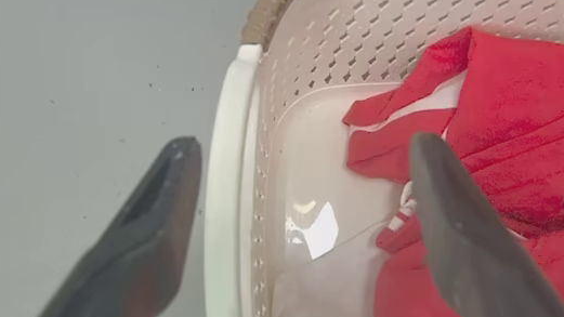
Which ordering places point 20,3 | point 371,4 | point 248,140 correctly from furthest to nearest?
point 20,3 > point 371,4 > point 248,140

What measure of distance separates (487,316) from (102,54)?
34.6 cm

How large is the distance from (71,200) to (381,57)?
8.51 inches

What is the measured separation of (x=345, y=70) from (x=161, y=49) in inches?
5.14

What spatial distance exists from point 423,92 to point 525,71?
2.44 inches

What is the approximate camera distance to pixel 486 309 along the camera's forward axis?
6.9 cm

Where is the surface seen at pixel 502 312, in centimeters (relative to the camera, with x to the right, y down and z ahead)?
(2.8, 1.9, 6.7)

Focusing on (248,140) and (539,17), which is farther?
(539,17)

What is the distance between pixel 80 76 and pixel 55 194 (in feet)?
0.261

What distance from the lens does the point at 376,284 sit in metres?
0.327

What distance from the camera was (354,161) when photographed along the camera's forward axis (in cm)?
35.1

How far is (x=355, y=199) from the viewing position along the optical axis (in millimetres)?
354

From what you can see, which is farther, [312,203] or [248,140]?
[312,203]

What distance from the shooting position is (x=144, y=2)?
0.375m

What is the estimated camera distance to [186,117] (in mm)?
363

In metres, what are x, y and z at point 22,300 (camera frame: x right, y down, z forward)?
(-0.155, 0.084, 0.335)

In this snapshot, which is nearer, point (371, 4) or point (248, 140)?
point (248, 140)

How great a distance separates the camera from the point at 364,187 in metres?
0.355

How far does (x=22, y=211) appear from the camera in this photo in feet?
1.140

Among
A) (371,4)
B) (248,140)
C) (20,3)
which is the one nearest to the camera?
(248,140)

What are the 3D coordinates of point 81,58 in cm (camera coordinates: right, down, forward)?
(-13.5, -6.8, 36.6)

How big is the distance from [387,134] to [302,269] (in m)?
0.101

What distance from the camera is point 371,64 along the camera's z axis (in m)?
0.334
